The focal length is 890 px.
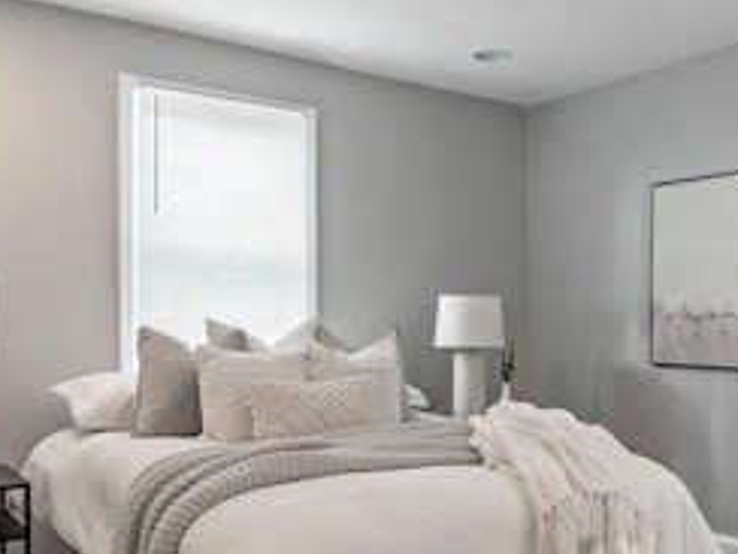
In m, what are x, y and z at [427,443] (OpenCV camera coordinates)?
(0.20, 0.54, 2.87)

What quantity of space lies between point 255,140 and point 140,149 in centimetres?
55

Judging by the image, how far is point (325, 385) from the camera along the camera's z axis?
3556 mm

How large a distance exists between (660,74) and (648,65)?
87mm

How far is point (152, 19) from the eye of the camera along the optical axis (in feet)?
14.1

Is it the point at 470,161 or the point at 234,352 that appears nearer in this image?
the point at 234,352

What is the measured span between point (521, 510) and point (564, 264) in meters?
2.89

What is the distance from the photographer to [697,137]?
4286 mm

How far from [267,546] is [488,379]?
10.1ft

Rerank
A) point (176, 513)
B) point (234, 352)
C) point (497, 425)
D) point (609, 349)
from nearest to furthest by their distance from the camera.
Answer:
point (176, 513) < point (497, 425) < point (234, 352) < point (609, 349)

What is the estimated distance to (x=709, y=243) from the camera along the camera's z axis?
4.14 m

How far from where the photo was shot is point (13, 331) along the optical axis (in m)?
4.03

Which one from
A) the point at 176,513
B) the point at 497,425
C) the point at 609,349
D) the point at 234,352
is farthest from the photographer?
the point at 609,349

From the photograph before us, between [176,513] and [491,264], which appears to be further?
[491,264]

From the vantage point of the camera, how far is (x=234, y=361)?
3646 mm

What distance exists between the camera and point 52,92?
4.17 meters

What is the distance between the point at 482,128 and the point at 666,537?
3.13m

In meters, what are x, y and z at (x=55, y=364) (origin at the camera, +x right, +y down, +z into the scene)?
(-1.28, 0.39, 4.09)

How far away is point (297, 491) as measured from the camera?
2441mm

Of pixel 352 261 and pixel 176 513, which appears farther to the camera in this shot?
pixel 352 261

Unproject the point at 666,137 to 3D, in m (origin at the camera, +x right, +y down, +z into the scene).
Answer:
(1.56, -0.73, 4.47)

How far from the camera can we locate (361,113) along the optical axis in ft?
16.1

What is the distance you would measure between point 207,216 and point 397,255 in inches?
41.8
